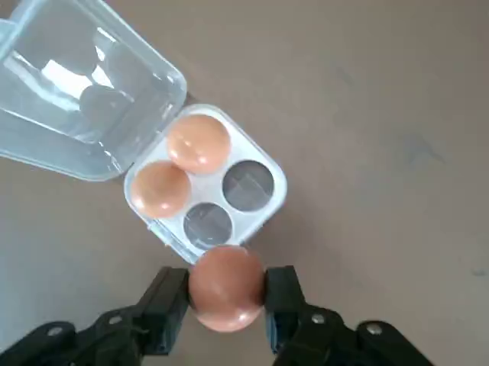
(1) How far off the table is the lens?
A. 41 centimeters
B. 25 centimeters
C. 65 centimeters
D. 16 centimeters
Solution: B
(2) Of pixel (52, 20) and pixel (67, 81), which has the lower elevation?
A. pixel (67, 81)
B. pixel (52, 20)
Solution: A
